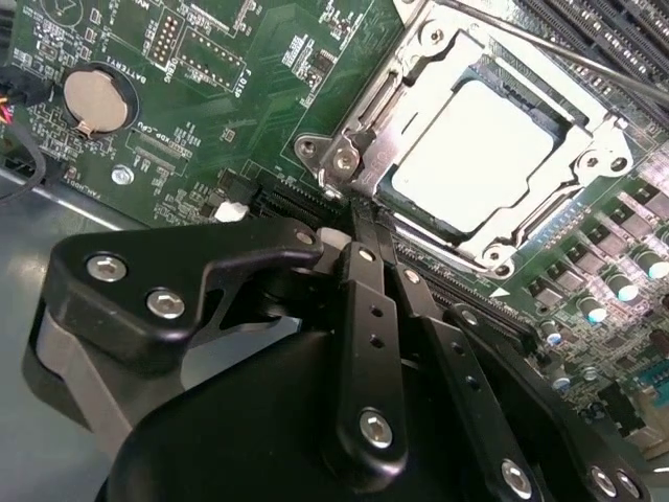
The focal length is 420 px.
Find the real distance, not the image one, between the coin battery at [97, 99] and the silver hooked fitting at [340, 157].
Around 80 millimeters.

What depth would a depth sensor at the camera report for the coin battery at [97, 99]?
Estimated at 132 millimeters.

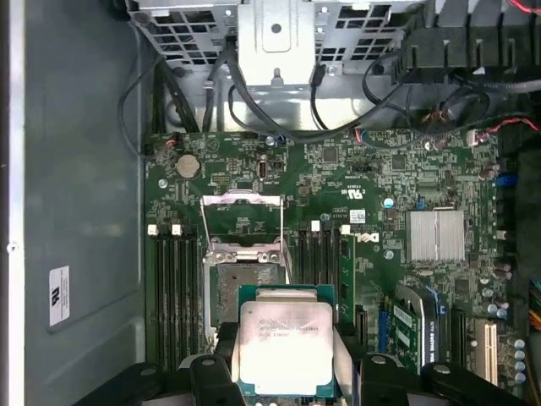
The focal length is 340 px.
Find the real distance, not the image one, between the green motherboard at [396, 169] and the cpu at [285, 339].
Around 191 millimeters.

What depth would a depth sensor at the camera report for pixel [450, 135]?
Estimated at 284 millimeters.

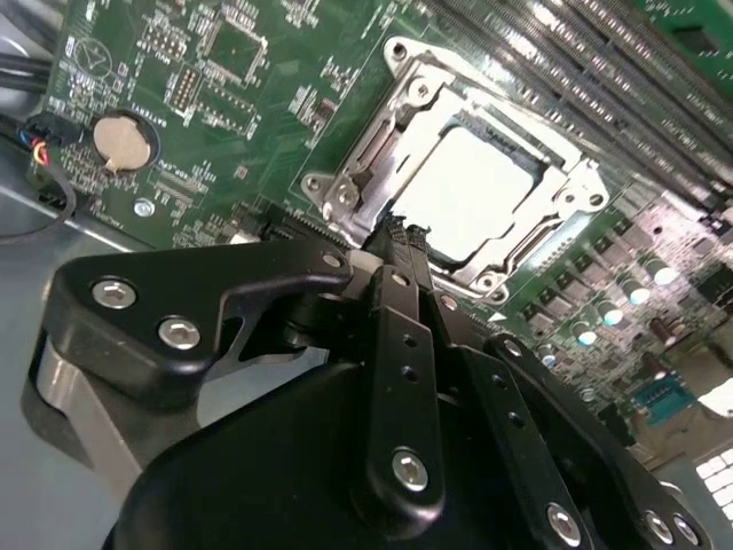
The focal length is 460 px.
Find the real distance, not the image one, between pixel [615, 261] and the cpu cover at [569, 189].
Around 41 millimeters.

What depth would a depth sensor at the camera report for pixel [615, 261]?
Estimated at 184 millimeters.

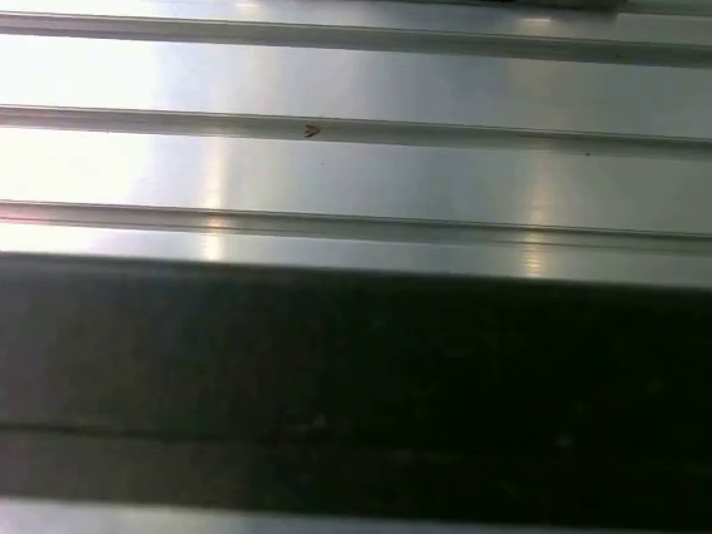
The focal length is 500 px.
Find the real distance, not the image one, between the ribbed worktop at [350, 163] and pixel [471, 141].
Around 51 millimeters.

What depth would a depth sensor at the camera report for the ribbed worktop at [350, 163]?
Estimated at 204 millimeters.

